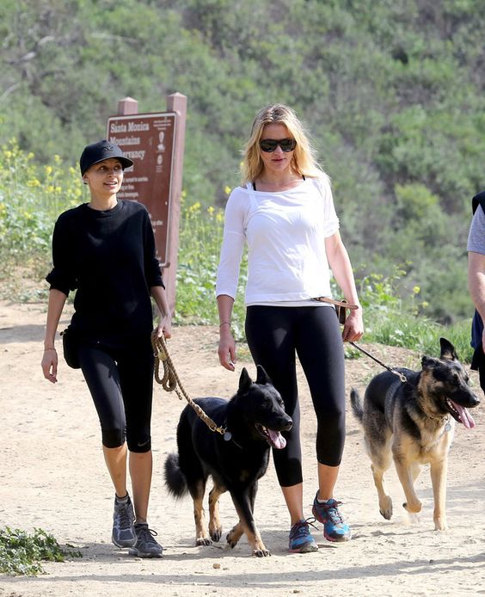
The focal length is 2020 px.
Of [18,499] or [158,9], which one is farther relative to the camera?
[158,9]

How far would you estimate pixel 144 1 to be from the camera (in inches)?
2024

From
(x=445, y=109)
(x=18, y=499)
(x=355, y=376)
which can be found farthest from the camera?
(x=445, y=109)

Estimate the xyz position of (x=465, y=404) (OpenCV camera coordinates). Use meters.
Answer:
(1.17, 0.56, 10.58)

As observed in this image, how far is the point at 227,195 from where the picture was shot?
129ft

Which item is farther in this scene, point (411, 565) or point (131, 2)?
point (131, 2)

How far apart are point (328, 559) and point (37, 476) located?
5.78 meters

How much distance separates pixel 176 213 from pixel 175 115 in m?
1.05

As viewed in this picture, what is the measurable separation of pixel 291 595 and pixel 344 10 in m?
48.3

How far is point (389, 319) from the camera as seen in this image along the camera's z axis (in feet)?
70.5

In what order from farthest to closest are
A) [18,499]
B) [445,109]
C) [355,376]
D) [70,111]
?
[445,109] > [70,111] > [355,376] > [18,499]

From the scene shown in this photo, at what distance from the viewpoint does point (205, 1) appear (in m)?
51.5

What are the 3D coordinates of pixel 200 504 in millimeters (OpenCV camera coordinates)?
(-220, 1087, 10648)

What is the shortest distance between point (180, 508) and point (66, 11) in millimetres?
35503

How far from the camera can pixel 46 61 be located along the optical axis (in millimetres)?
44687

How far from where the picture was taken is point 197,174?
1572 inches

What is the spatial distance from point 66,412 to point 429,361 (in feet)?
22.9

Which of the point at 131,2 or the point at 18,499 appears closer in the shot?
the point at 18,499

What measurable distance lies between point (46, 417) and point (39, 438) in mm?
883

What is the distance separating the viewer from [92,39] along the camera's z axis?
152 feet

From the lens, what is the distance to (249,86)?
47.3m

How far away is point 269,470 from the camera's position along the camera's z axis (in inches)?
586

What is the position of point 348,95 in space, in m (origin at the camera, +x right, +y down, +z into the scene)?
(2.62, -5.00, 49.78)
